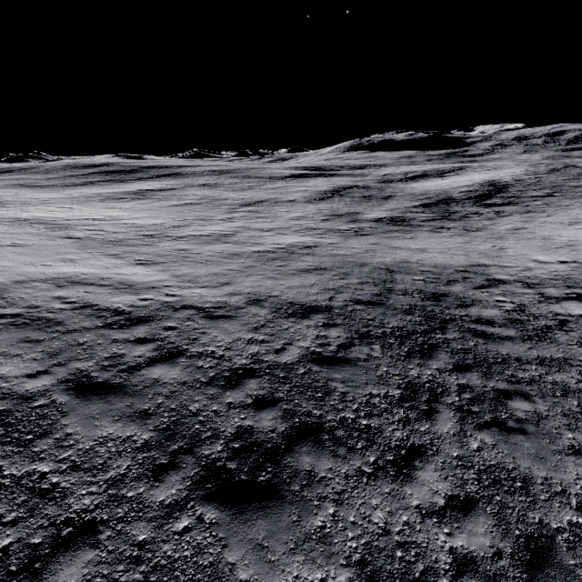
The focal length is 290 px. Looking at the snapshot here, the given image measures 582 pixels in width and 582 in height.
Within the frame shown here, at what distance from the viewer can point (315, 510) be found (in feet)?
16.3

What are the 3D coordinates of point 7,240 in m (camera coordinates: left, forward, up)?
(14.91, 15.32, 2.66)

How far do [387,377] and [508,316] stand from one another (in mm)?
6519

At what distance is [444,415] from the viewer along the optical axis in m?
6.89

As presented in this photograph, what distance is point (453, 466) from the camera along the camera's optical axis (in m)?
5.78

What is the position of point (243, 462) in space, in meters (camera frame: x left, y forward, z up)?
(0.91, 5.54, -3.27)

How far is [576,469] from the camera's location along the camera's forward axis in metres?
5.87

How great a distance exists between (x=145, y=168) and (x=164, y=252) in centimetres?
7198

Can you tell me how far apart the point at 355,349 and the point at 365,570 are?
5260mm

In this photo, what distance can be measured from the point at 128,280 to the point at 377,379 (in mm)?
10343

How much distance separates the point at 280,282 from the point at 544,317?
10.3 metres

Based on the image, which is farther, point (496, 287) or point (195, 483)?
point (496, 287)

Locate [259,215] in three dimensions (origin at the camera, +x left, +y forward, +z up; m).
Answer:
(2.89, 26.77, 6.90)

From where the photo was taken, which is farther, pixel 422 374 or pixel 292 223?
pixel 292 223

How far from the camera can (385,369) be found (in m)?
8.23

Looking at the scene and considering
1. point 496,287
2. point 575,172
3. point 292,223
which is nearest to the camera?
point 496,287

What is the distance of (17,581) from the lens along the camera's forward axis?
12.3 ft

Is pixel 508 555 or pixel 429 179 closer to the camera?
pixel 508 555

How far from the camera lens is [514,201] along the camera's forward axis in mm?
30734

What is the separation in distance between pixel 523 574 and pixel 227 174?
69.2m

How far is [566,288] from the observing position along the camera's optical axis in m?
13.1

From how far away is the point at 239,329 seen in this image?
9.42 meters

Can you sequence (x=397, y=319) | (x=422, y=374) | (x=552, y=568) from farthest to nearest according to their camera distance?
(x=397, y=319)
(x=422, y=374)
(x=552, y=568)
